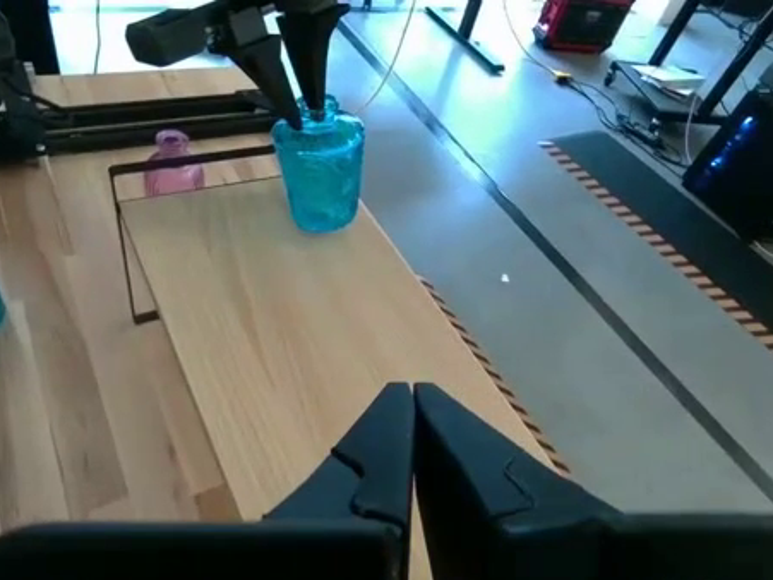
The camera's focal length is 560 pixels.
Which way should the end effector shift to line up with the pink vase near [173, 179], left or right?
Left.
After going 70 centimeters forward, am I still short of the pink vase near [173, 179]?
No.
